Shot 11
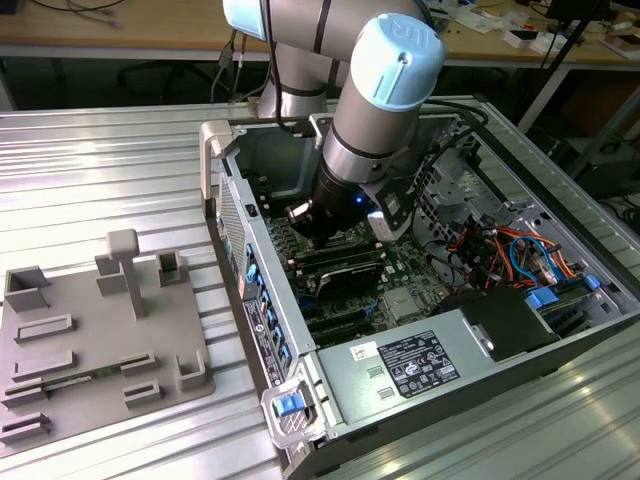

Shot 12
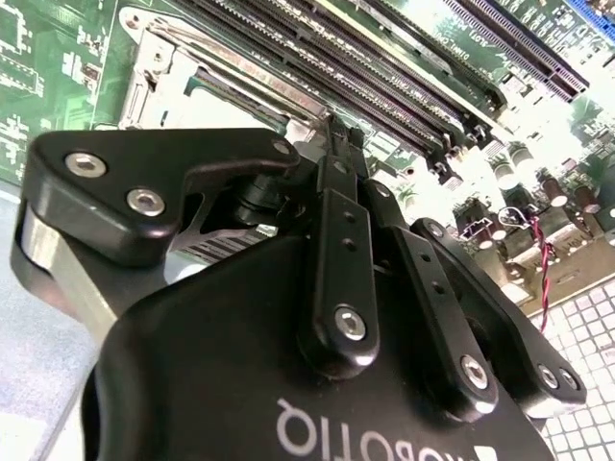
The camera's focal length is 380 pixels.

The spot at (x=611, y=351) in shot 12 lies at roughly 0.152 m from the camera.
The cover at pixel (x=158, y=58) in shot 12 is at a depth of 0.141 m.
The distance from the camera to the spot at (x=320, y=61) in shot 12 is 0.140 m.
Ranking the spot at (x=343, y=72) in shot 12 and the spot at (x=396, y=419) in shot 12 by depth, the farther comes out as the spot at (x=343, y=72) in shot 12.
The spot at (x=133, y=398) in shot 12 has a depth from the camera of 0.052 m.
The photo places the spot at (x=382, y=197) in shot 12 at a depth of 0.132 m.
